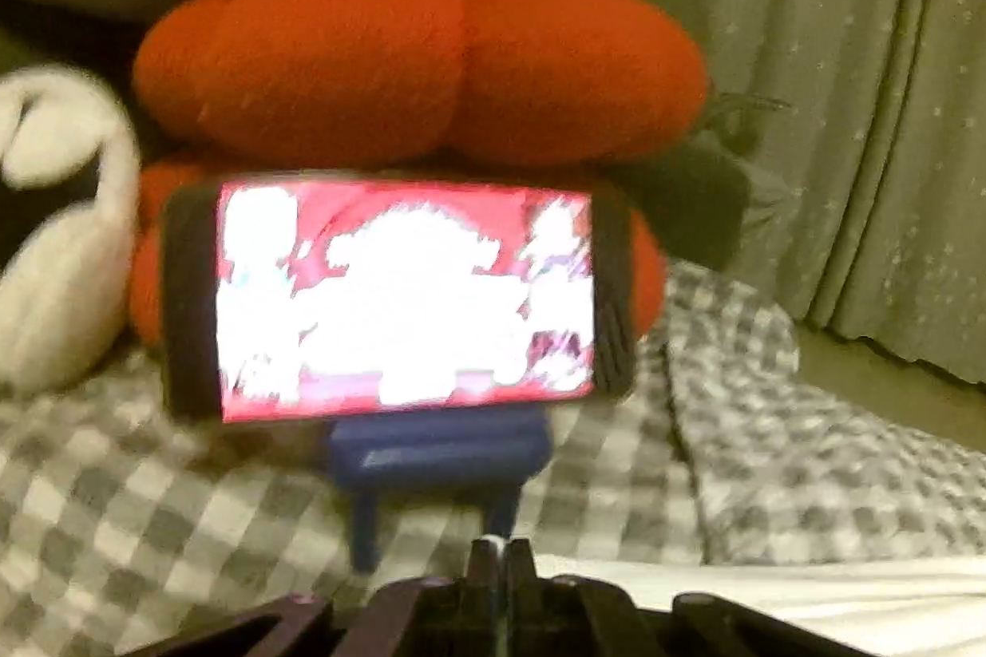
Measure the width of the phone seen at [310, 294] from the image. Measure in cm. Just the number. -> 8
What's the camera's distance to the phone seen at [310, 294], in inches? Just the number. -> 7
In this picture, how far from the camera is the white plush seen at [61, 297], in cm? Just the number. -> 21
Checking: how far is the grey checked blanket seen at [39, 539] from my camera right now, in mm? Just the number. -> 172
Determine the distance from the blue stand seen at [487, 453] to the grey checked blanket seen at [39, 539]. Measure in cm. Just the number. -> 17
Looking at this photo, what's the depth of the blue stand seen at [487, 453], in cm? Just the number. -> 19
